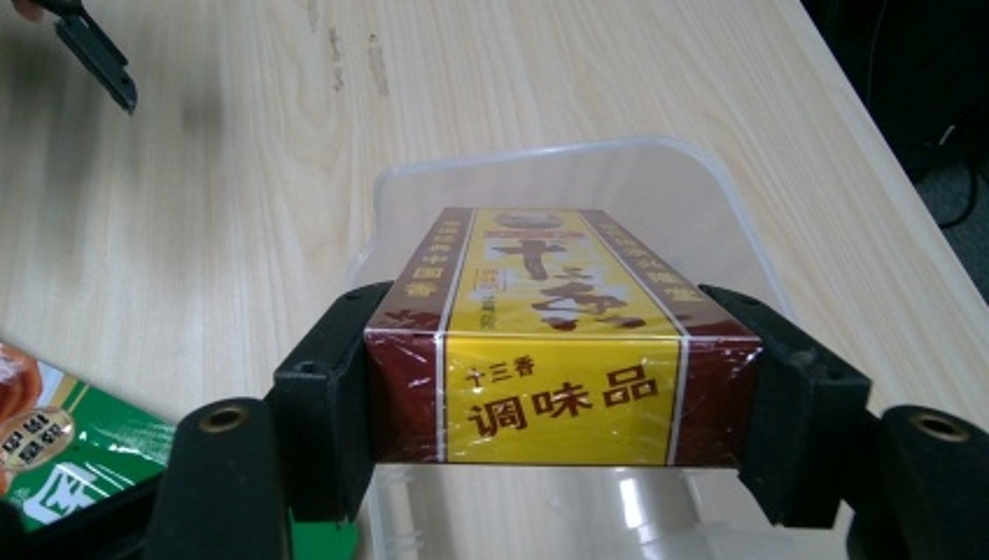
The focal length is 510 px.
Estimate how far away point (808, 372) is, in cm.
6.8
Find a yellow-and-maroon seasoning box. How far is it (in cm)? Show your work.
Location: (560, 358)
Edge pixels: (367, 334), (756, 339)
Span in pixels = √((756 - 367)² + (339 - 334)²) = 389 px
Actual span ≈ 5.9 cm
Distance from the camera = focal length · actual span / span in pixels = 510 · 5.9 / 389 = 7.7 cm
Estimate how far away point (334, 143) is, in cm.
28.2
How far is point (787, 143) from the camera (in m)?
0.318
